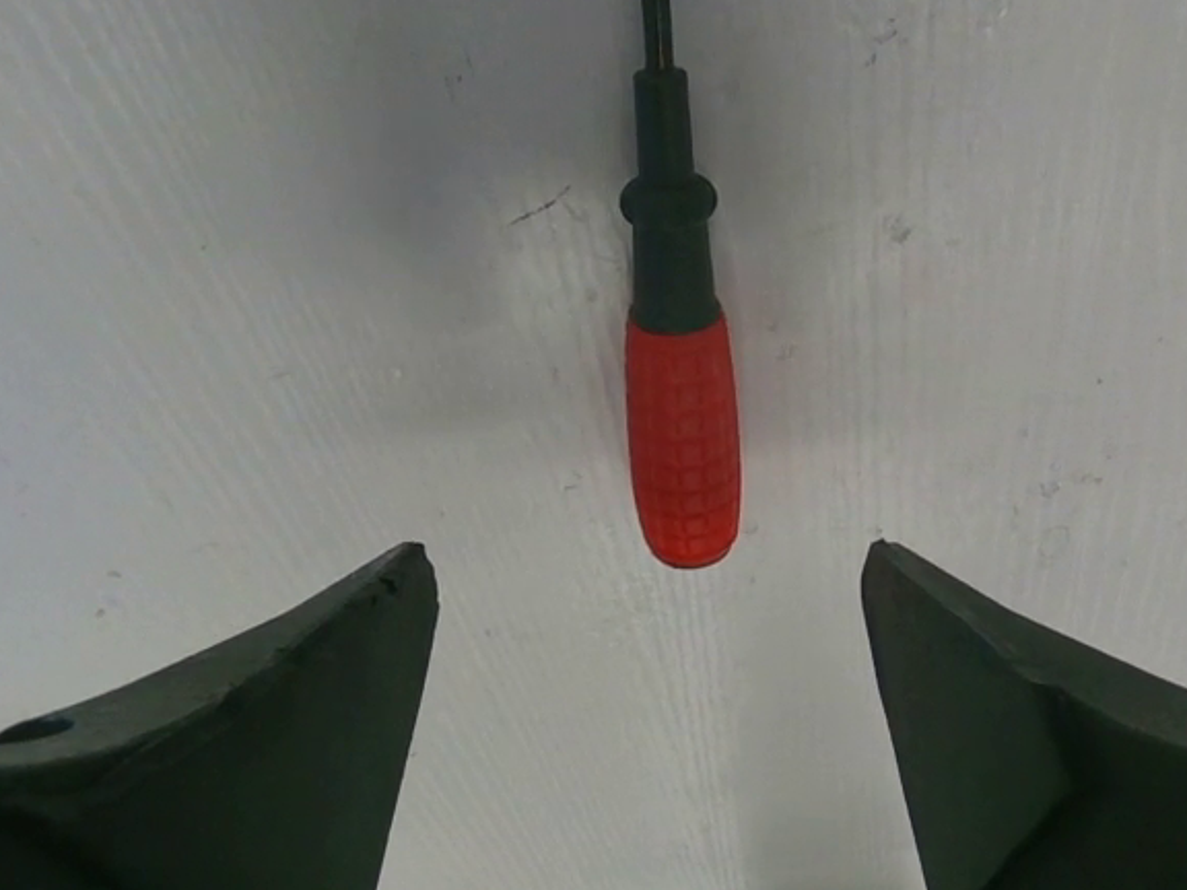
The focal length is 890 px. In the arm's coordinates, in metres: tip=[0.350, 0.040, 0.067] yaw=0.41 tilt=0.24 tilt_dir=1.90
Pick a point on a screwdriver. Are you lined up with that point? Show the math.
Screwdriver: at (685, 443)
Where the gripper would land: (649, 447)
Offset right in the image ~ 0.007 m
Offset up in the image ~ 0.000 m
Image right, in the arm's axes = (cos(yaw), sin(yaw)) = (cos(0.41), sin(0.41)) = (0.917, 0.399)
Image up, in the arm's axes = (-sin(yaw), cos(yaw)) = (-0.399, 0.917)
Move = offset right * image right + offset up * image up = 0.007 * (0.917, 0.399) + 0.000 * (-0.399, 0.917) = (0.006, 0.003) m
New position = tip + move = (0.350, 0.040) + (0.006, 0.003) = (0.356, 0.043) m
Distance to move = sqrt(0.006**2 + 0.003**2) = 0.007 m
Lined up (within 0.02 m)? 0.007 < 0.02, so yes
